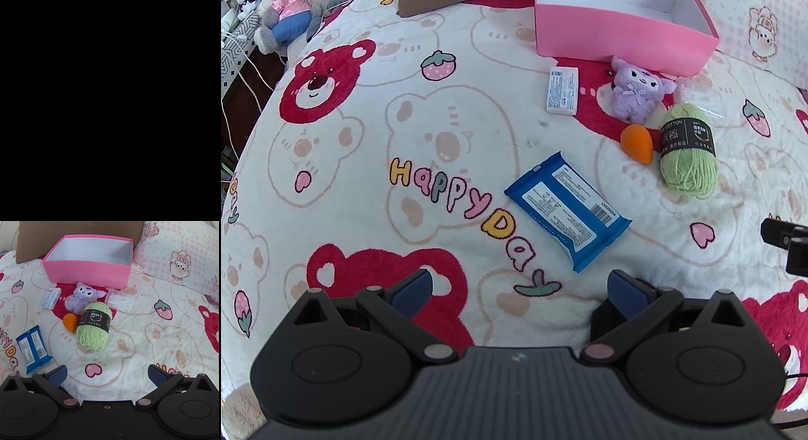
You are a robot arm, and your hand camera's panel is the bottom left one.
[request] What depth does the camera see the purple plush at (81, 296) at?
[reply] 34.7 centimeters
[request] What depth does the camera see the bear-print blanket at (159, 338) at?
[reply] 33.6 centimeters
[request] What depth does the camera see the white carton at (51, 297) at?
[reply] 35.6 centimeters
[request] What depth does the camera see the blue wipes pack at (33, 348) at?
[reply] 27.2 centimeters
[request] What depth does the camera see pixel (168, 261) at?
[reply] 41.0 centimeters
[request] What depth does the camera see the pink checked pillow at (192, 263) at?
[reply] 39.7 centimeters
